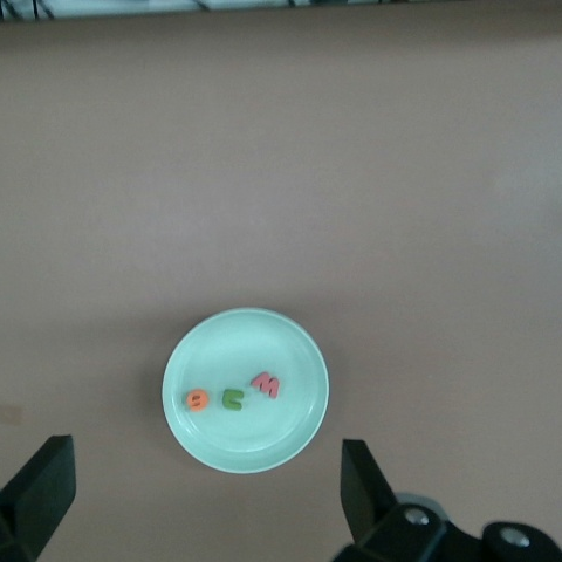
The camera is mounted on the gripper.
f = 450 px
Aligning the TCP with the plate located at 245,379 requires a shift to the right.
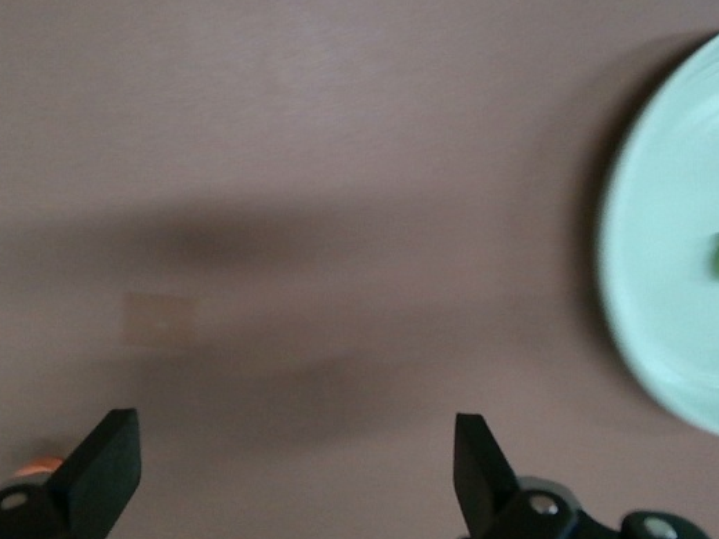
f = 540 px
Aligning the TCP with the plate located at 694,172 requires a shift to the right.
